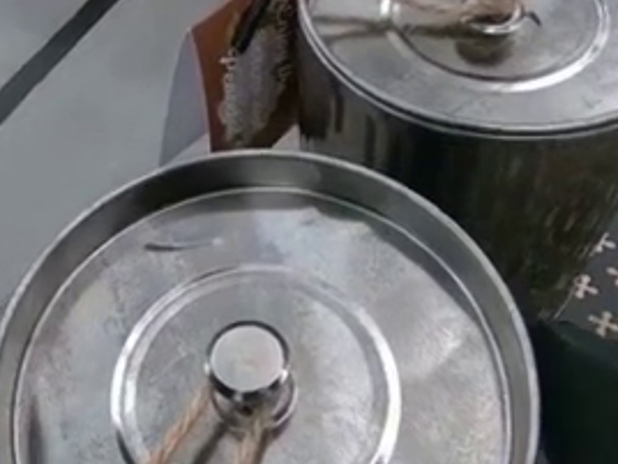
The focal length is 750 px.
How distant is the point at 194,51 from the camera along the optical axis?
142 millimetres

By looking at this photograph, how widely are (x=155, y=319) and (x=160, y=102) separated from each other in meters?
1.52

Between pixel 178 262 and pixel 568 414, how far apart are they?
2.24 inches

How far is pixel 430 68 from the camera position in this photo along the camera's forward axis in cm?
14.2

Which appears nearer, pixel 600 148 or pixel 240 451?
pixel 240 451

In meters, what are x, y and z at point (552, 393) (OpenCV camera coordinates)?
(0.032, 0.022, 0.106)

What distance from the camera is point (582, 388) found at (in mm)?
99

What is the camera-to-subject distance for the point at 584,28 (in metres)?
0.15

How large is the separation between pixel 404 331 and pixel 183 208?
3.9cm

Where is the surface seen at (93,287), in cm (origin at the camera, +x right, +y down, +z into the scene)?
(-3.3, 0.8, 11.1)

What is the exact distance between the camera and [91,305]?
10.9cm

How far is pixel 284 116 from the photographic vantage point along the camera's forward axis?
17.4 centimetres

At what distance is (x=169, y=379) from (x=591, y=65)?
0.305 ft

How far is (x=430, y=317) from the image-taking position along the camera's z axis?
0.11 meters

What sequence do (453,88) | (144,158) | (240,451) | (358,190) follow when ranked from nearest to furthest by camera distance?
(240,451), (358,190), (453,88), (144,158)

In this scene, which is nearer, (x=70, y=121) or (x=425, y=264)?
(x=425, y=264)

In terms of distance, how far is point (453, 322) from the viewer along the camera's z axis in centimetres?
10.8

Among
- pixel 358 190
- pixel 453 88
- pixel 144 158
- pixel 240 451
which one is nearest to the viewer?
pixel 240 451

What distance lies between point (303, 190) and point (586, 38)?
0.211 feet

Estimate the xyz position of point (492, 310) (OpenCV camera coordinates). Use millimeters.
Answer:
(25, 11, 108)

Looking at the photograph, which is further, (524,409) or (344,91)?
(344,91)

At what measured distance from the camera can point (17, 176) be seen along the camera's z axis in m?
1.46
